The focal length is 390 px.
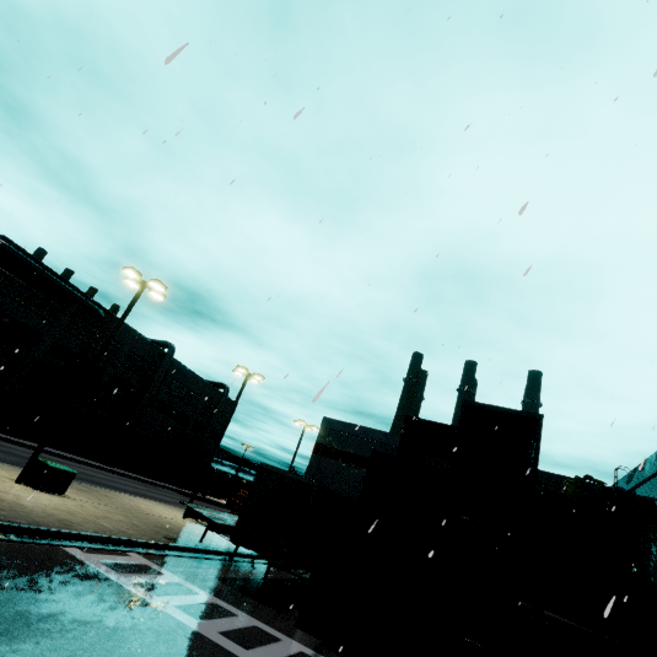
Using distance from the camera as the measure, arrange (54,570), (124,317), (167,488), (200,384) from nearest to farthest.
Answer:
(54,570), (124,317), (167,488), (200,384)

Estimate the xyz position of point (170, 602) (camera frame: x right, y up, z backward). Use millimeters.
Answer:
(-3886, -6723, -9536)

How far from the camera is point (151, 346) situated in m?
49.8

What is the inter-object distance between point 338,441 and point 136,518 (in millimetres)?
19739

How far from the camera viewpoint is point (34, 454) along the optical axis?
619 inches

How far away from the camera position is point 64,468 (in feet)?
53.6

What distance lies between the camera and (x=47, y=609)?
6863 millimetres

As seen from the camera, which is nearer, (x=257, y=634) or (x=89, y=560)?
(x=257, y=634)

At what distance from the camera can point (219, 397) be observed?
62.6m

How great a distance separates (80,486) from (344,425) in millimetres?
20559

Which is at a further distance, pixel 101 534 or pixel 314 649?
pixel 101 534

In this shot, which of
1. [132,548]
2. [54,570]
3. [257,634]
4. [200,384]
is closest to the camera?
[54,570]

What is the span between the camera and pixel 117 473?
42.2 m

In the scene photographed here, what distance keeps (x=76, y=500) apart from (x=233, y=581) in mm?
7950

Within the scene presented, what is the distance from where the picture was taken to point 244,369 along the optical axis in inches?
1061

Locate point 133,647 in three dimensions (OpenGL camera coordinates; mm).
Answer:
(-3357, -5494, -6677)

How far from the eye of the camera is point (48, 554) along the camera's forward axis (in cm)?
965

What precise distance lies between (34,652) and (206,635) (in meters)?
3.84

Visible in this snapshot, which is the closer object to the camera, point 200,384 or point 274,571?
point 274,571

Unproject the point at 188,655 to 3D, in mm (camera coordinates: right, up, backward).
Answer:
(-2585, -6030, -7170)

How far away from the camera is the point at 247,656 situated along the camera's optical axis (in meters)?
8.10

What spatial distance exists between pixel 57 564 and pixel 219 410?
52.5 metres

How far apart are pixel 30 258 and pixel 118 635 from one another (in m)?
40.0
